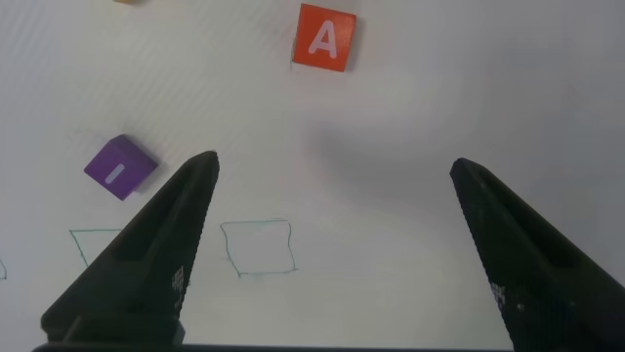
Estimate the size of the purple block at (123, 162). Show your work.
Real size ≈ 3.2 cm
Edge pixels: (103, 186), (138, 147)
Size in the image = sqrt((138 - 103)^2 + (186 - 147)^2) = 52 px
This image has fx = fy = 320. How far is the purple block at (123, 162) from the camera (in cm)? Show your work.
Depth = focal length * real size / size in the image = 320 * 3.2 / 52 = 19.7 cm
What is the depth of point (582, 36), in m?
0.185
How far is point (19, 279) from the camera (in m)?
0.247
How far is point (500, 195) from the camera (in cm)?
10.3
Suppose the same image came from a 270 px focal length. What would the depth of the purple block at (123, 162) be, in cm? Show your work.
Depth = focal length * real size / size in the image = 270 * 3.2 / 52 = 16.6 cm
